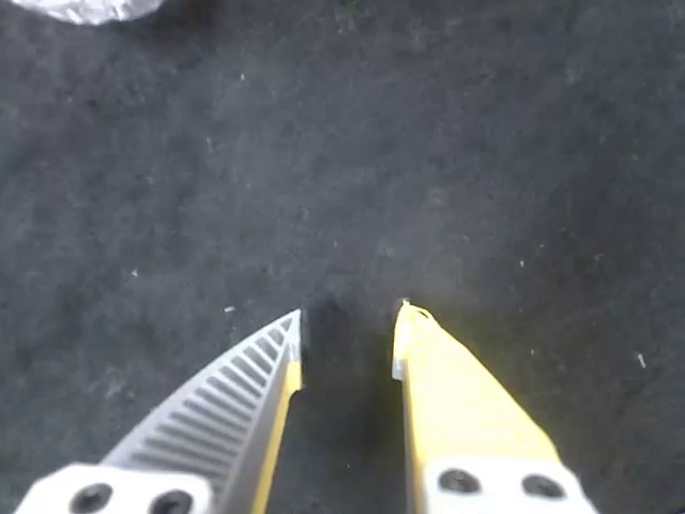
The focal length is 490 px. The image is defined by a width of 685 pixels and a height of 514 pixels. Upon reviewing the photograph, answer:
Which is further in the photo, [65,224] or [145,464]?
[65,224]

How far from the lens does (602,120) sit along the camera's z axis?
12.2 centimetres

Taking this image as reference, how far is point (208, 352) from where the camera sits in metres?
0.127

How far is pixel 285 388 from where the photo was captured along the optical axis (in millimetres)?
108

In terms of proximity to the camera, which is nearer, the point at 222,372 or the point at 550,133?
the point at 222,372

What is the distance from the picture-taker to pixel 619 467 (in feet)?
0.460

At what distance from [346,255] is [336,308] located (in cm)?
1.4

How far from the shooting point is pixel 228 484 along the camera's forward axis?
7.5 cm

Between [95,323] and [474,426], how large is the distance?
0.309ft

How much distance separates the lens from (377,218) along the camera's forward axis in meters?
0.123

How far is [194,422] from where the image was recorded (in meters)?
0.088

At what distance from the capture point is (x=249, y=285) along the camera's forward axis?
4.91 inches

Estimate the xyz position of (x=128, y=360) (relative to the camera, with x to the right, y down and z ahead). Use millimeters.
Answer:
(-52, 28, 127)

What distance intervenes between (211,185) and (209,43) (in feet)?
0.108

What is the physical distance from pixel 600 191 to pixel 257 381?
0.097 meters

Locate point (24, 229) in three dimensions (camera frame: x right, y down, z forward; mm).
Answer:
(-75, -5, 120)

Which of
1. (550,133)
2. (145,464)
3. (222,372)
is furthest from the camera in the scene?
(550,133)

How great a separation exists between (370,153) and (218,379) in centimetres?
6.3

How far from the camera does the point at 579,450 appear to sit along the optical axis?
13.8 centimetres

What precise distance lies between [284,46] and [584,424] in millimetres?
129

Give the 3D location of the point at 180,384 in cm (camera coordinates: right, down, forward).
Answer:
(-4.0, 3.5, 12.8)

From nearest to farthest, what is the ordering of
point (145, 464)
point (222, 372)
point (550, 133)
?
point (145, 464), point (222, 372), point (550, 133)
